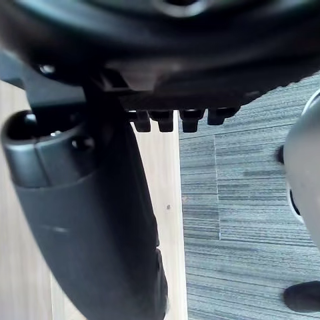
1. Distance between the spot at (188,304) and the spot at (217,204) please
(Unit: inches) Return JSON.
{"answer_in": 13.3}
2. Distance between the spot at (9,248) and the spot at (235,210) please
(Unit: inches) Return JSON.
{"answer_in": 20.6}
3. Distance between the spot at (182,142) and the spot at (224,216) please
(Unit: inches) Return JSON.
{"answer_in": 10.4}
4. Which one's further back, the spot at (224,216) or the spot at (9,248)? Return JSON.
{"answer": "spot at (224,216)"}
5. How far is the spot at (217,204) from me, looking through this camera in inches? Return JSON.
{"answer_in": 23.8}
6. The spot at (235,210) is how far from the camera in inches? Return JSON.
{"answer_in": 22.9}
